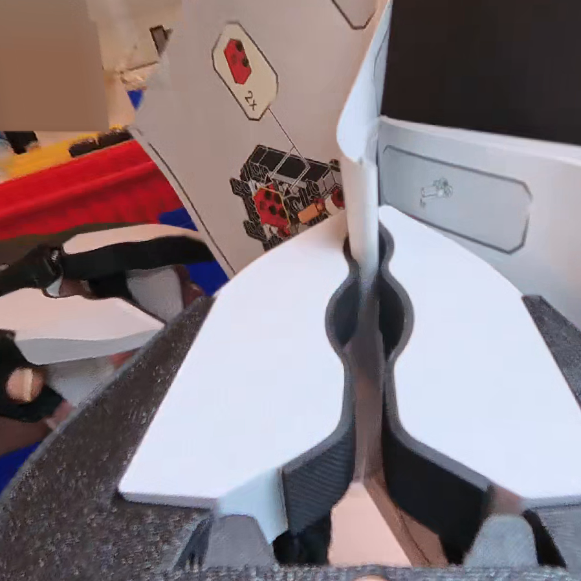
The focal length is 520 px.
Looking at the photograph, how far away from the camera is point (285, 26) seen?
14.9cm

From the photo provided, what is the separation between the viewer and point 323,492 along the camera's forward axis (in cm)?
7.5

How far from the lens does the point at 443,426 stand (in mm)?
71

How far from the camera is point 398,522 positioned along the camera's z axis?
0.17 m

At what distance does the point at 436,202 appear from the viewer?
124 mm

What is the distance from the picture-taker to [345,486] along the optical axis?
3.14 inches

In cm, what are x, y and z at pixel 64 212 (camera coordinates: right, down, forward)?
(-31.5, -12.3, 82.2)

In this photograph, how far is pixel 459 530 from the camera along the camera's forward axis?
0.07 metres

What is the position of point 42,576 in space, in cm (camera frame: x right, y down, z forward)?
(-2.5, 3.0, 6.4)

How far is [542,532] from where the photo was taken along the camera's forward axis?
59 mm

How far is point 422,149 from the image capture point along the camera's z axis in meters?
0.12
